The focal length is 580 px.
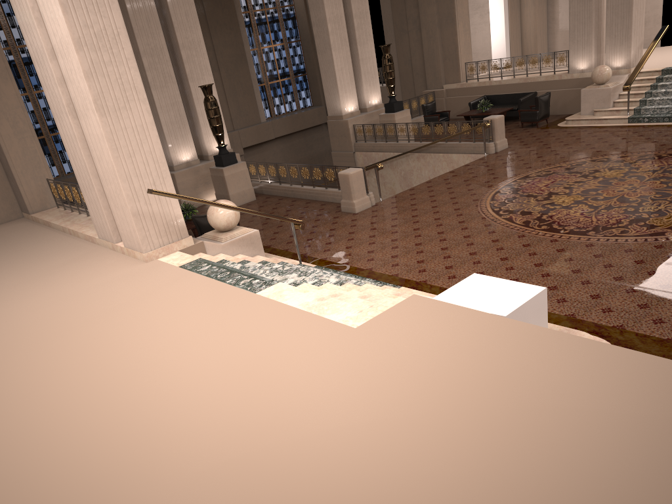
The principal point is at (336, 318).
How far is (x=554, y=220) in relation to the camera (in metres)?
9.31

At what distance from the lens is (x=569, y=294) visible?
6.93 metres

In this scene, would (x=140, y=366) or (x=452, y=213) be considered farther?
(x=452, y=213)

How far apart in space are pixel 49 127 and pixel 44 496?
18.7 m

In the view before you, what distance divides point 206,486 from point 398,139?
14.6 m

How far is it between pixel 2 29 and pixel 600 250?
18.6 meters

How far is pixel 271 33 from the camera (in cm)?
2353

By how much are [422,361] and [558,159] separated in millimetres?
10105

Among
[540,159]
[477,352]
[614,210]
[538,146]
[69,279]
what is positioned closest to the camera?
[477,352]

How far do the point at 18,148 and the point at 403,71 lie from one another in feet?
47.1

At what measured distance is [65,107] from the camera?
7746 mm

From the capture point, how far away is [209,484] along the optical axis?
137 inches

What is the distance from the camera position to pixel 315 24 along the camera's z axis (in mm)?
16888

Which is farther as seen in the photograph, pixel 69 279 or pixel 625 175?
pixel 625 175

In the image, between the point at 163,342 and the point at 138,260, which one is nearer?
the point at 163,342

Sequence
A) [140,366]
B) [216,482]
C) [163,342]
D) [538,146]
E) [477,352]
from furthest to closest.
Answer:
[538,146]
[163,342]
[140,366]
[477,352]
[216,482]

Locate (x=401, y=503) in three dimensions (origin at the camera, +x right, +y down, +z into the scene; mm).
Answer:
(350, 984, 3069)

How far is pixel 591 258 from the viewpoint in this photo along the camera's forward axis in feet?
25.3

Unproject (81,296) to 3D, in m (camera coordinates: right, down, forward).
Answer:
(-3.12, -0.27, 7.08)

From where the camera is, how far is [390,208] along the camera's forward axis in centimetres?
1156

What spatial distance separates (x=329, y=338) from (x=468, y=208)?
6.63 metres

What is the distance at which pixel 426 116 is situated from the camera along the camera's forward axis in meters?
18.5

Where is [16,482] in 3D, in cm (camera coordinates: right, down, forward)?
(-214, 109, 387)
